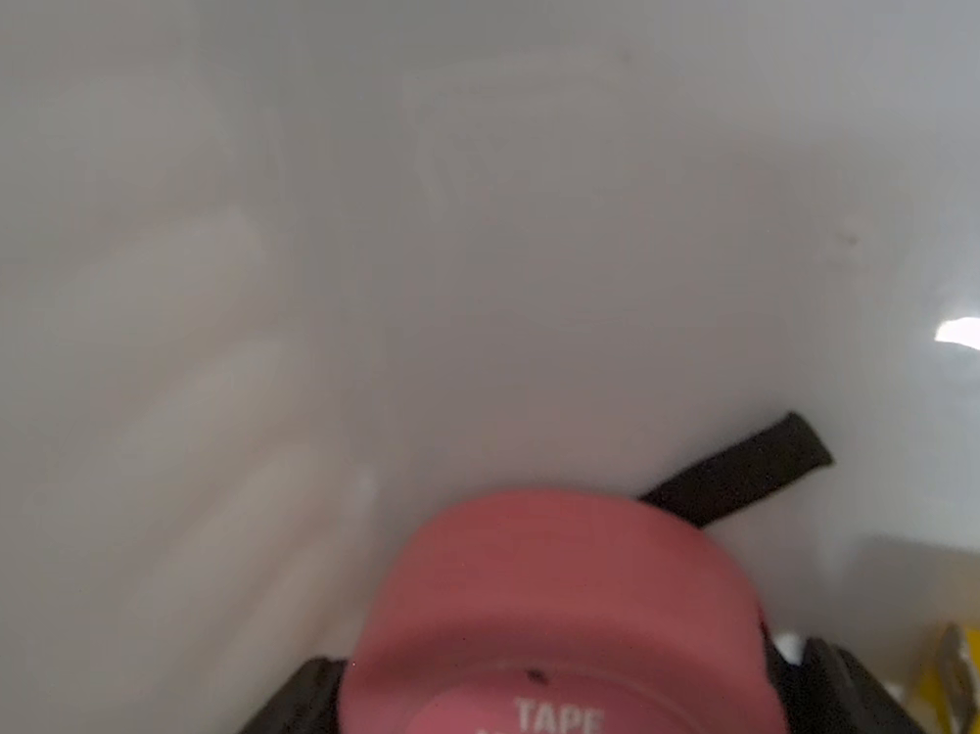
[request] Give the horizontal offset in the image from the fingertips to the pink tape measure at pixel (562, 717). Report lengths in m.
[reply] left 0.002
